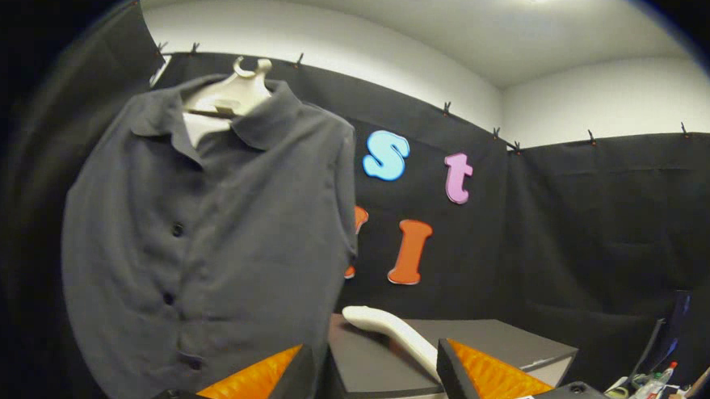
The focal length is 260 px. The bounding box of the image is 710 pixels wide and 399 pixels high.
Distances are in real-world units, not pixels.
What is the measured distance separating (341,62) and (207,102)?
1.675m

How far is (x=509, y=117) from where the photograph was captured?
209.8 cm

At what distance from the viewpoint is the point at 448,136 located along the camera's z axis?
1244 mm

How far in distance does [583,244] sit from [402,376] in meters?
1.129

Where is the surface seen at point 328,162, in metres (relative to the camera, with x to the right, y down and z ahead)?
(-0.038, -0.060, 0.370)

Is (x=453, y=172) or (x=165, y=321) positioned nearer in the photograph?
(x=165, y=321)

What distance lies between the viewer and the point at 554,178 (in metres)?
1.070

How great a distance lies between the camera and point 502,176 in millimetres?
1301

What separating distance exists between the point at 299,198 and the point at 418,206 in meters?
0.844

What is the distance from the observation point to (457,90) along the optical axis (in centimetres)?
203.0

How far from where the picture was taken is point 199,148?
0.304 meters

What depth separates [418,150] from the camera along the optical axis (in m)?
1.166

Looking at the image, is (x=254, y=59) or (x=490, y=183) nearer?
(x=254, y=59)

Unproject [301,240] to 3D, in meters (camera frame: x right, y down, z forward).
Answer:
(-0.067, 0.057, 0.322)

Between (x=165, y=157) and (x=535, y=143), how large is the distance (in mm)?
2317

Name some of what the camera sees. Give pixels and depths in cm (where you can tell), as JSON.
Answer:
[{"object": "dark grey button-up shirt", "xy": [208, 244], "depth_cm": 28.1}, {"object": "garment steamer", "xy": [390, 329], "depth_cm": 39.3}, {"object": "pale hanger", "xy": [233, 94]}]

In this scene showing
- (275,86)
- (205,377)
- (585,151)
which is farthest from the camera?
(585,151)

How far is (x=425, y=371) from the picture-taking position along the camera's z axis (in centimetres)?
29.6
